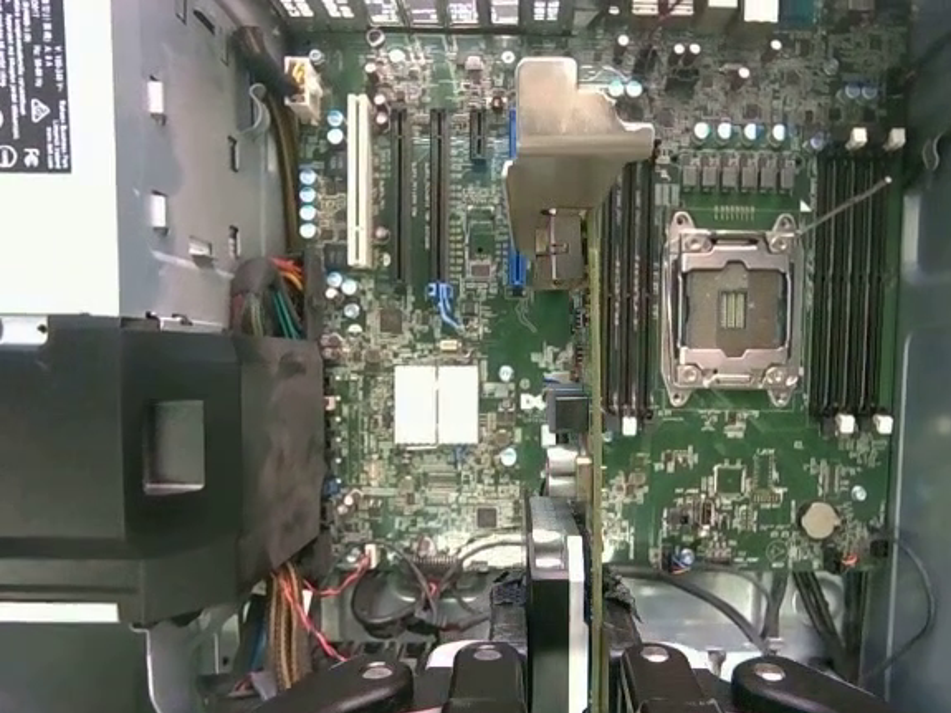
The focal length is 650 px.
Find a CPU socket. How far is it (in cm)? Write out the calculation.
Location: (730, 288)
Edges: (729, 387), (732, 231)
Apparent size = √((732 − 729)² + (387 − 231)²) = 156 px
True size ≈ 8.2 cm
Depth = focal length × true size / apparent size = 650 × 8.2 / 156 = 34.2 cm
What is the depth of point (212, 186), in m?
0.265
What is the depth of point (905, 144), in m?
0.343
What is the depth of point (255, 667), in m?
0.290
